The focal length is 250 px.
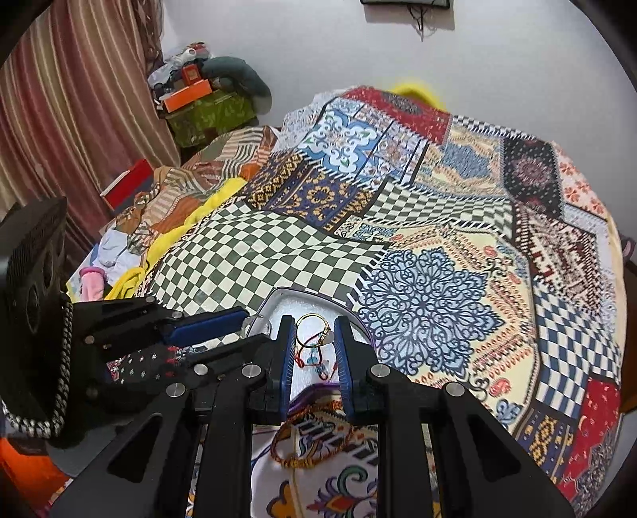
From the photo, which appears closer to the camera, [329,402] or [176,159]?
[329,402]

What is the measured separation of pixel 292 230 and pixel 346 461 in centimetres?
24.9

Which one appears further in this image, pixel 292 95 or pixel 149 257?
pixel 292 95

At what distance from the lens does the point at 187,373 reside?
0.109m

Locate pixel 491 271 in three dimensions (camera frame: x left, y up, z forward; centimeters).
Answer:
(-17.1, -0.7, 18.7)

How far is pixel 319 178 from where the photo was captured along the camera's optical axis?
0.383 meters

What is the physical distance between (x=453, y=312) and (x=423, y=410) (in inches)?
5.53

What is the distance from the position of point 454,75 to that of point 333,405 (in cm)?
128.5

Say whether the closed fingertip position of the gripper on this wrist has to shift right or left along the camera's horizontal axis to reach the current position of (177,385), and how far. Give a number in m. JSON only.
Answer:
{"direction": "left", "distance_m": 0.045}

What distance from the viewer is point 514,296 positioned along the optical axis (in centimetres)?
15.9

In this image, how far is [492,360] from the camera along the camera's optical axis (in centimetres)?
13.0

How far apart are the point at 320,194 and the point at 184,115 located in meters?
1.349

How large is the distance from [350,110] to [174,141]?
5.087ft

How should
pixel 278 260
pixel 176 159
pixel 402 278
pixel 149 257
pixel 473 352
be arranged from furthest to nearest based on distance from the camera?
1. pixel 176 159
2. pixel 149 257
3. pixel 278 260
4. pixel 402 278
5. pixel 473 352

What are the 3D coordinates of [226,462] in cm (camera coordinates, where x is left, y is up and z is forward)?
(2.0, -4.7, 4.2)

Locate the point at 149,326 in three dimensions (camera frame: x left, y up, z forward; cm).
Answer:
(9.7, -3.8, 12.2)

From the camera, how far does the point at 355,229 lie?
12.16 inches

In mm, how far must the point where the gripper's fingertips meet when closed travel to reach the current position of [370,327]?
85

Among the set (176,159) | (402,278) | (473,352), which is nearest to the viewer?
(473,352)

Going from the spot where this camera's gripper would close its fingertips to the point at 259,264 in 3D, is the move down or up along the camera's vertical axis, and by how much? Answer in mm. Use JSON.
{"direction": "up", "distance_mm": 36}

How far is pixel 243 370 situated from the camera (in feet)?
0.256

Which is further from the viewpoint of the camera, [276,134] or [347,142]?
[276,134]

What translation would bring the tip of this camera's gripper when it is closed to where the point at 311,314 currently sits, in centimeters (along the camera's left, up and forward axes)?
(0.0, -0.4, 6.7)

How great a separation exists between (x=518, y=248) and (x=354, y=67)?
123.5 centimetres

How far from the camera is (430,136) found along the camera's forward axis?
1.408 ft

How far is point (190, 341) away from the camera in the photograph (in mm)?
134

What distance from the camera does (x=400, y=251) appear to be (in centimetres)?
23.5
